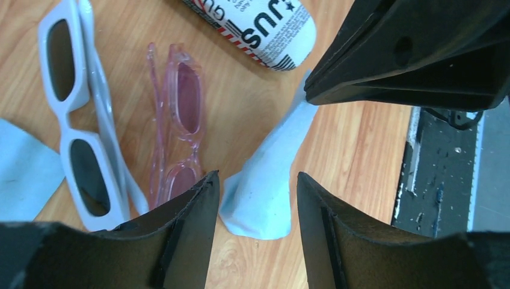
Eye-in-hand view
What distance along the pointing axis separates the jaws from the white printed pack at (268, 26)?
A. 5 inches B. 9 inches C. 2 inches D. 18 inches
A.

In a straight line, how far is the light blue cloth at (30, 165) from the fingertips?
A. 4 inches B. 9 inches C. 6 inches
C.

